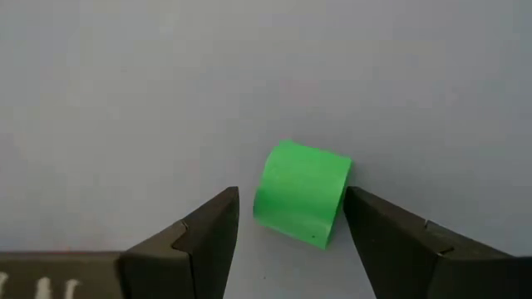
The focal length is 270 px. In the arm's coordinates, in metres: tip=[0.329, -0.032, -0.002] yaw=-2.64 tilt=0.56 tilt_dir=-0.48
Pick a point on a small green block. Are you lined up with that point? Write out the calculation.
Small green block: at (301, 193)
Going straight down, the gripper lands at: (292, 196)
Offset right in the picture ≈ 0.005 m
Offset up in the picture ≈ 0.002 m
Picture right, in the arm's axes = (cos(yaw), sin(yaw)) = (cos(-2.64), sin(-2.64)) = (-0.877, -0.481)
Picture up, in the arm's axes = (-sin(yaw), cos(yaw)) = (0.481, -0.877)
Move = offset right * picture right + offset up * picture up = 0.005 * (-0.877, -0.481) + 0.002 * (0.481, -0.877) = (-0.003, -0.004) m
Goal = tip + move = (0.329, -0.032) + (-0.003, -0.004) = (0.326, -0.036) m
Distance to move = sqrt((-0.003)^2 + (-0.004)^2) = 0.005 m
Lined up (within 0.02 m)? 0.005 < 0.02, so yes
